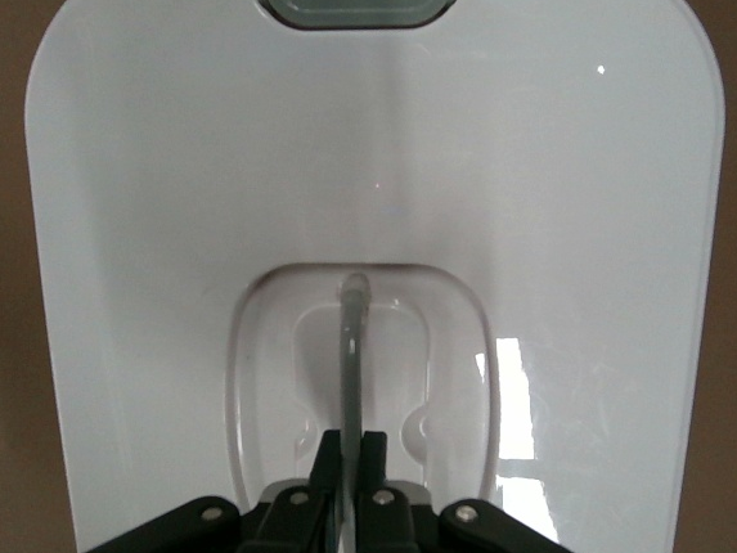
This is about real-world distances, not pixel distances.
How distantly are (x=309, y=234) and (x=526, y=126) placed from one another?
0.092 metres

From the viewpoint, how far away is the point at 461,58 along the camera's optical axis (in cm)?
17.7

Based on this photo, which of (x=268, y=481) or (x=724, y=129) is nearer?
(x=724, y=129)

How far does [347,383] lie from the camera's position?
18.1 centimetres

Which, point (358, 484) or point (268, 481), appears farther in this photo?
point (268, 481)

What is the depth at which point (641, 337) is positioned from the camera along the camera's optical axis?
7.63 inches

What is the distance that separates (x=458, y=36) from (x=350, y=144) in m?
0.054

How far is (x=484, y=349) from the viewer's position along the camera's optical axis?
0.201 m

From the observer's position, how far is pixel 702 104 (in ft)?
0.563

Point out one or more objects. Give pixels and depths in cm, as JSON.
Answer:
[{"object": "lid", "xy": [162, 234], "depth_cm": 20.5}]

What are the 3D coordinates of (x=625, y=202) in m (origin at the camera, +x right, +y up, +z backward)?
(0.097, 0.028, -0.184)

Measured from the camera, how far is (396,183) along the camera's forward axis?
0.192m

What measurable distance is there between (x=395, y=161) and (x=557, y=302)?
0.085 metres

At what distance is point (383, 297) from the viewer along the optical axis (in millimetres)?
200

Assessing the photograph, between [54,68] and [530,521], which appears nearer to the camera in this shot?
[54,68]

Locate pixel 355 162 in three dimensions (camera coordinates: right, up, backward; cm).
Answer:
(-0.5, 4.3, -19.2)

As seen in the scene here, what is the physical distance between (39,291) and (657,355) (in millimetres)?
257

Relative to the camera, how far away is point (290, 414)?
209mm
